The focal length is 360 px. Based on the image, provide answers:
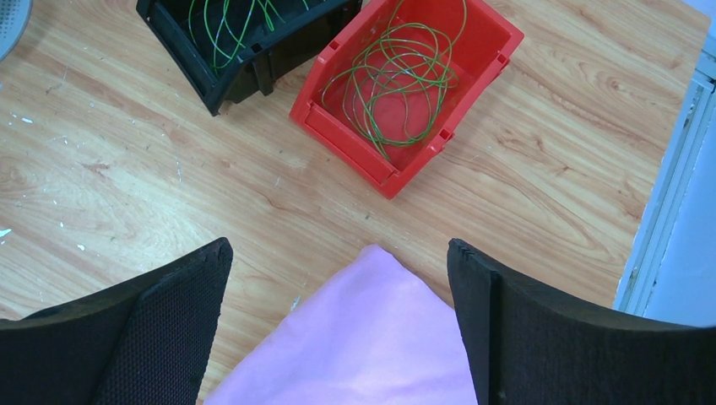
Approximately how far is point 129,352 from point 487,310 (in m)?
0.093

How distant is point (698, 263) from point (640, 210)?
0.092 metres

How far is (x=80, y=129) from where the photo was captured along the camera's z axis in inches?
12.88

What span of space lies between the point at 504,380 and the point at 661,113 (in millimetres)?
473

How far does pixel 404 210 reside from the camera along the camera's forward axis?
1.169ft

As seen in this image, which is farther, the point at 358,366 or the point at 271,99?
the point at 271,99

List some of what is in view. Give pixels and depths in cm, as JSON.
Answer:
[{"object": "red bin", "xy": [355, 143], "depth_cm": 31.6}, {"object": "pink cloth", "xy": [371, 346], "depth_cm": 30.0}]

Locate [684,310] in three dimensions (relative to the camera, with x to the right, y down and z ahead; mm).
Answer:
(356, 120, 389)

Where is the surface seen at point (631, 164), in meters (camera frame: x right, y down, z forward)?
(0.308, -0.039, 0.400)

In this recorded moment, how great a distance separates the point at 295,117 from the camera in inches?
12.67

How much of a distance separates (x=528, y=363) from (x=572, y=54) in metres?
0.441

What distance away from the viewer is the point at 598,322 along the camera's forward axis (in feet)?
0.212

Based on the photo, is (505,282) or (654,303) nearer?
(505,282)

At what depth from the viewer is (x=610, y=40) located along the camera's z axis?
42.1 cm

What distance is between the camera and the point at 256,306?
12.78 inches

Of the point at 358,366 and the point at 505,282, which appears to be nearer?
the point at 505,282

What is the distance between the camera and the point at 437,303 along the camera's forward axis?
12.42 inches

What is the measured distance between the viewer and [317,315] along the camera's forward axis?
0.300 meters
